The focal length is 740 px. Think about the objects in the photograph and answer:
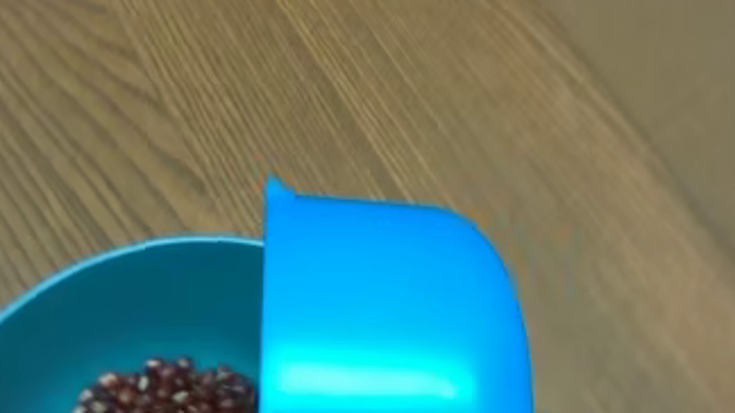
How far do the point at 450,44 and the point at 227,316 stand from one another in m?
0.254

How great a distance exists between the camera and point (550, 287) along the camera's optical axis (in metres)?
0.381

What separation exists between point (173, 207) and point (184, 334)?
10.1 cm

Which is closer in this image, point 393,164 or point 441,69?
point 393,164

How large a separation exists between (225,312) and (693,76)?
299mm

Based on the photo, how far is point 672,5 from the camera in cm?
41.7

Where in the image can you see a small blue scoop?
(393, 409)

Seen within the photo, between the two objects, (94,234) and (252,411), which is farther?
(94,234)

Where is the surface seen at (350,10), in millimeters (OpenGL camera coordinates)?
(-11, 111, -433)

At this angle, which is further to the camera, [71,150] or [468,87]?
[468,87]

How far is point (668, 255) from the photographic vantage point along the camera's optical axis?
1.363 feet

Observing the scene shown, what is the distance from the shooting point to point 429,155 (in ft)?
1.309

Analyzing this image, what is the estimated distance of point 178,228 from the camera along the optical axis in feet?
1.092

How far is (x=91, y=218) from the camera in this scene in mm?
321

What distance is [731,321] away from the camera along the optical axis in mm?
406

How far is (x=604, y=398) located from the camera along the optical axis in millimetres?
359

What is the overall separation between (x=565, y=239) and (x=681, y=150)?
0.097 meters

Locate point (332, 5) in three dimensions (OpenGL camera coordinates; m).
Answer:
(-0.022, 0.114, -0.431)
